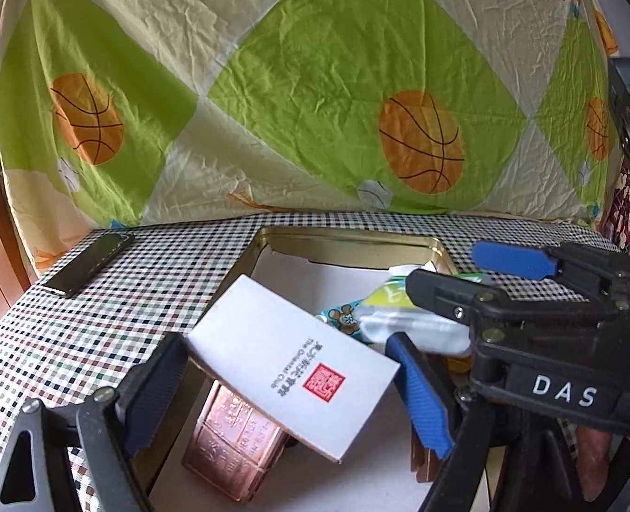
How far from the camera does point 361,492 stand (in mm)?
115

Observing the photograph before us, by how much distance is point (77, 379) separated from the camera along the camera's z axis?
0.519 ft

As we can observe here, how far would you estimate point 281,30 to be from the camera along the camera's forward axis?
280mm

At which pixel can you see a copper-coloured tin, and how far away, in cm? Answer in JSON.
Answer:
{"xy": [233, 444], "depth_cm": 10.9}

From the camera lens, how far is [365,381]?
0.293 feet

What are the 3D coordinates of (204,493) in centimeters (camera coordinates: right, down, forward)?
(-5.5, 13.0, 10.6)

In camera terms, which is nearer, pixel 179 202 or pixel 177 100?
pixel 177 100

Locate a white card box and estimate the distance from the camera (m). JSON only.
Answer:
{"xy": [293, 360], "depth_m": 0.095}

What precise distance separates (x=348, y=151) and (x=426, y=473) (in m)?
0.377

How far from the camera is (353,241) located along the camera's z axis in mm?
300

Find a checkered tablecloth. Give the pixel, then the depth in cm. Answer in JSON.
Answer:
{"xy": [60, 341], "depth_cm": 18.7}

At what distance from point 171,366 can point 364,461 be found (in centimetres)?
12.2

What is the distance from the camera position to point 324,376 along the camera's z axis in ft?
0.298

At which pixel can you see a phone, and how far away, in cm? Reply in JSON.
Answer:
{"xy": [88, 262], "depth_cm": 30.2}

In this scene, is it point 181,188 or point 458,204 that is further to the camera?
point 458,204

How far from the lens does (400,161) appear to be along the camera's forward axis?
389mm

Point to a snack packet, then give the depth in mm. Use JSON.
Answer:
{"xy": [345, 318], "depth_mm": 200}

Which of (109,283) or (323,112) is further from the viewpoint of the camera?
(323,112)

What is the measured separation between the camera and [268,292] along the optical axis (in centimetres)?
11.3

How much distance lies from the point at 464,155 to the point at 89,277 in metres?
0.570

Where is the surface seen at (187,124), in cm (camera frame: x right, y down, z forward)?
(-17.6, -18.8, 34.5)

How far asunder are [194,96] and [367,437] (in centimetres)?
42.5
